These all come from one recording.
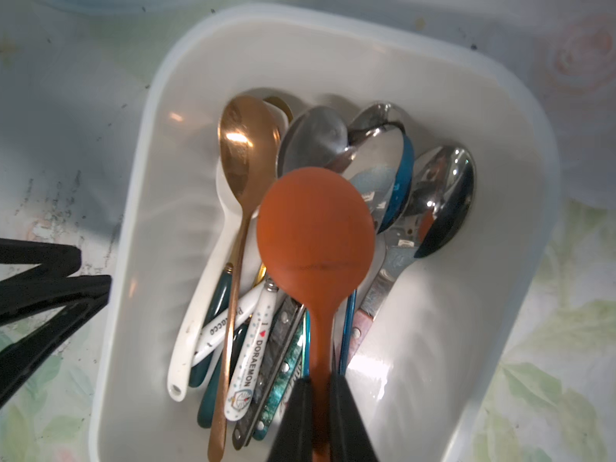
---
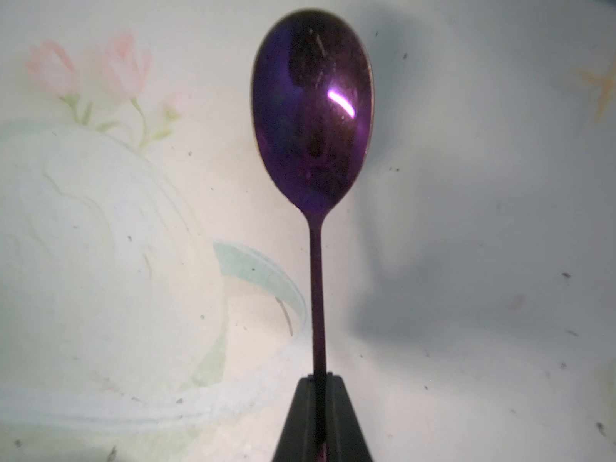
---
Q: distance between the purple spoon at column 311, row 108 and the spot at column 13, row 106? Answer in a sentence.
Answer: The estimated distance from the spot at column 13, row 106 to the purple spoon at column 311, row 108 is 0.157m.
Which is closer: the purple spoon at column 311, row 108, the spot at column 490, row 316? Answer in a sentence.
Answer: Out of the purple spoon at column 311, row 108 and the spot at column 490, row 316, closest to the camera is the purple spoon at column 311, row 108.
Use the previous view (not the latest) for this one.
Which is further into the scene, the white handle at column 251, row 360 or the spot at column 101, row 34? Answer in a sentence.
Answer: Between the white handle at column 251, row 360 and the spot at column 101, row 34, the one lying at greater depth is the spot at column 101, row 34.
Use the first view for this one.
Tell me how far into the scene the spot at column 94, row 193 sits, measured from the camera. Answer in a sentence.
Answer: Looking through the camera, the spot at column 94, row 193 is about 0.200m away.
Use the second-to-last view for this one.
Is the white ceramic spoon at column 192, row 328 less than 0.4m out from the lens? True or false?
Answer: true
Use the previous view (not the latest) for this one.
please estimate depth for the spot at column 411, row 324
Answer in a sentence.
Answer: The camera depth at the spot at column 411, row 324 is 0.165m.
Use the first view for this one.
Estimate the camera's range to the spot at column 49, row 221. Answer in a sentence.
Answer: The spot at column 49, row 221 appears at a camera distance of 0.209m.
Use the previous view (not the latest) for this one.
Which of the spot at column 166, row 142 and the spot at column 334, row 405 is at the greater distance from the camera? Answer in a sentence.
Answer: Comparing the spot at column 166, row 142 with the spot at column 334, row 405, the object at greater depth is the spot at column 166, row 142.
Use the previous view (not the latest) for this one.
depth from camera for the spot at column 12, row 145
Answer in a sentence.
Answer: Judging by eye, the spot at column 12, row 145 is 0.211m from the camera.
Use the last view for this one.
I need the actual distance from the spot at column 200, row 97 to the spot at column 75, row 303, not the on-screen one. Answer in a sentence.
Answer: The spot at column 200, row 97 and the spot at column 75, row 303 are 0.113m apart.
